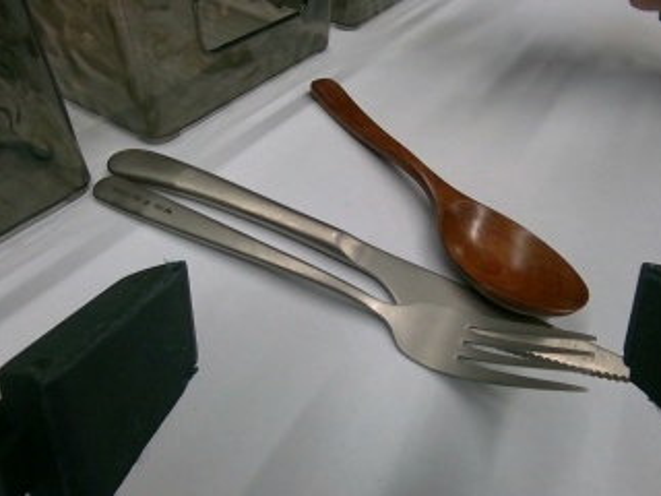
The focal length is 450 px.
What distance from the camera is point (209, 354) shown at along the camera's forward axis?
0.147 metres

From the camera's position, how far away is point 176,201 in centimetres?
19.4

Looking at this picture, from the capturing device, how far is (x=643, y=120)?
0.275 metres

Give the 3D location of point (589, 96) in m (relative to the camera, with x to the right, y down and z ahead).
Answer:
(0.178, -0.104, 0.291)

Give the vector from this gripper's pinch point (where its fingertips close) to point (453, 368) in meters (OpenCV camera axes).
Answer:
(0.021, 0.033, 0.034)

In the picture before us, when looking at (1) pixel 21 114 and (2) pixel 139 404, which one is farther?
(1) pixel 21 114

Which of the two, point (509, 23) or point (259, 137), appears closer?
point (259, 137)

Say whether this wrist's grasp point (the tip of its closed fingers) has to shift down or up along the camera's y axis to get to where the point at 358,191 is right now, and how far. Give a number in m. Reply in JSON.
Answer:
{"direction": "up", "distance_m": 0.034}

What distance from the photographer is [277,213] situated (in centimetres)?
18.7

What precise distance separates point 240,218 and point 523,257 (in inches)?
4.52

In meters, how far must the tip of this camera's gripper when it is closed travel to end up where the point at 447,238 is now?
0.068

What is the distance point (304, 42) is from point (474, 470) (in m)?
0.247

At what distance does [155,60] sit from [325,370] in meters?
0.145

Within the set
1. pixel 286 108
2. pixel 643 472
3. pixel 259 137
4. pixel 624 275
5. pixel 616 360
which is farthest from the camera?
pixel 286 108

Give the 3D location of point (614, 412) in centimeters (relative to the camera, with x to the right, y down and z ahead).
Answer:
(9.4, 5.5, 14.0)

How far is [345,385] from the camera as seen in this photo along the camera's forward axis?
0.467ft

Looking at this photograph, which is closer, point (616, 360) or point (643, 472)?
point (643, 472)

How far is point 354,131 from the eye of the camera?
0.233 metres

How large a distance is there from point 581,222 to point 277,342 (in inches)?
6.01

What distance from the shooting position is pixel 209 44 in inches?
8.34

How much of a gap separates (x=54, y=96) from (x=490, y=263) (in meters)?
0.168

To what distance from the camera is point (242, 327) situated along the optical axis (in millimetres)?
155

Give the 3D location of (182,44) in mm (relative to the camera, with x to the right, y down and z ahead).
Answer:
(-63, -88, 200)

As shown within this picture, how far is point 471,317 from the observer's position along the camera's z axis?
0.523ft

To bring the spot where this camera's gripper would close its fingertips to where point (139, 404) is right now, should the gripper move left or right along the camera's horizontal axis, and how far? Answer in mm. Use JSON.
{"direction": "left", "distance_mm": 49}

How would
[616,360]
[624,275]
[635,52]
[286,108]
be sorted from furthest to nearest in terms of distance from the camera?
[635,52]
[286,108]
[624,275]
[616,360]

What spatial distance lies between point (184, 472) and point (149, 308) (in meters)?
0.071
